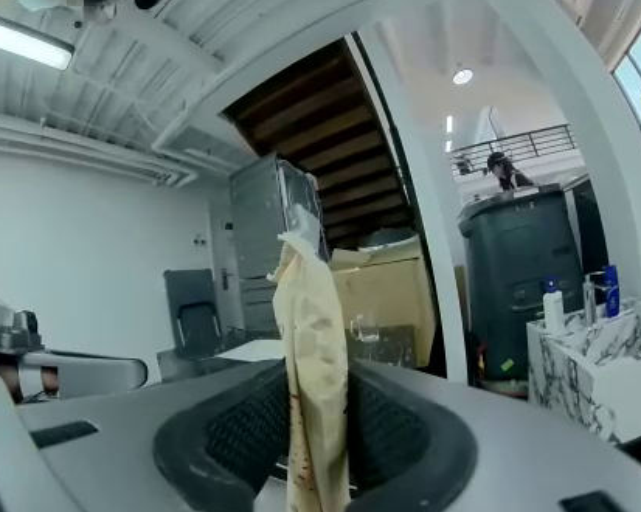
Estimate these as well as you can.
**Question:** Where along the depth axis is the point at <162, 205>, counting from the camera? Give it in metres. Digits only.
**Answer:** 2.59

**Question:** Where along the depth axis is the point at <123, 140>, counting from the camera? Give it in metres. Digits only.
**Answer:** 2.04

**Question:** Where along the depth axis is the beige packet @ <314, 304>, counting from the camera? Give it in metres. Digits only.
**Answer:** 0.09

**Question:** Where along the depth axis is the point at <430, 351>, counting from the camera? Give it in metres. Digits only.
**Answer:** 0.91

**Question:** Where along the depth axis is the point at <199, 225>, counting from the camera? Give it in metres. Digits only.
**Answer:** 3.03

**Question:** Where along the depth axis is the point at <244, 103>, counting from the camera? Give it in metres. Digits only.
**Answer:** 1.91

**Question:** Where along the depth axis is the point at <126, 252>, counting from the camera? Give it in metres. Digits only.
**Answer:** 2.13

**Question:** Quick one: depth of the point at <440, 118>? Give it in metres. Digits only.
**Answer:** 4.71

